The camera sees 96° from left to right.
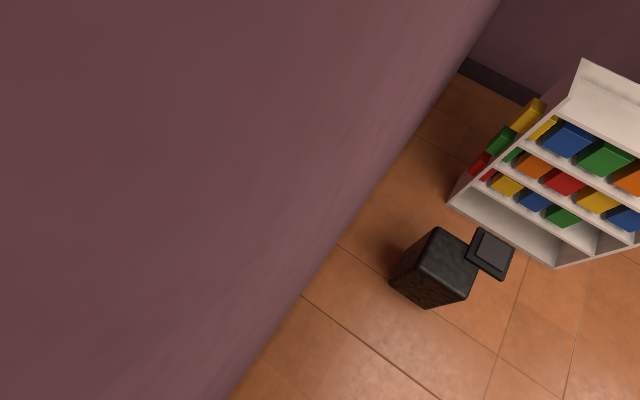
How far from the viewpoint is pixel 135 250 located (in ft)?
0.700

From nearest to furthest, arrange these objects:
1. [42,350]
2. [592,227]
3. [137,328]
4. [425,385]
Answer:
[42,350] → [137,328] → [425,385] → [592,227]

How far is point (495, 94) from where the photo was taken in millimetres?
3806

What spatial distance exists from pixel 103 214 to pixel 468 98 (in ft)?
14.065

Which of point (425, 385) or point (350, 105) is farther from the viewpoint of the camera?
point (425, 385)

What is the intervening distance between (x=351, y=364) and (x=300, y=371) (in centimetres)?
39.3

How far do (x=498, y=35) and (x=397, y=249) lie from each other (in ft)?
9.424

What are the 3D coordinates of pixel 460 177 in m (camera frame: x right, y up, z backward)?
(1.488, 0.238, -3.081)

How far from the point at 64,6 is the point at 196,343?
530 mm

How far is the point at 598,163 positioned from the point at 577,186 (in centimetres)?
24.0

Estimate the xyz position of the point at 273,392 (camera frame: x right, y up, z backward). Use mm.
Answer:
(-336, -1392, -2103)

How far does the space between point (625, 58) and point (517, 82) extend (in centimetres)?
94.6

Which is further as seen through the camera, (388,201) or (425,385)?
(388,201)

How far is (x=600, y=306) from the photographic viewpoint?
104.77 inches

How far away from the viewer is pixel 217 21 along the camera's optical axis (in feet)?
0.525

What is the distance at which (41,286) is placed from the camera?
0.161 meters

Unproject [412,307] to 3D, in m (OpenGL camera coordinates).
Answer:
(0.788, -0.916, -2.477)

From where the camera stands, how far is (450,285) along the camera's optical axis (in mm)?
1931

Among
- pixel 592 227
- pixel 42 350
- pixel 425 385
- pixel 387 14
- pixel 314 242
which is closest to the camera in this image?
pixel 42 350

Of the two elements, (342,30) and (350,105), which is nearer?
(342,30)

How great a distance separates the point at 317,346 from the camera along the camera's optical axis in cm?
226.6

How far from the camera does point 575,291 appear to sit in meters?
2.700

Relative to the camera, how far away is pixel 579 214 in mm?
2182
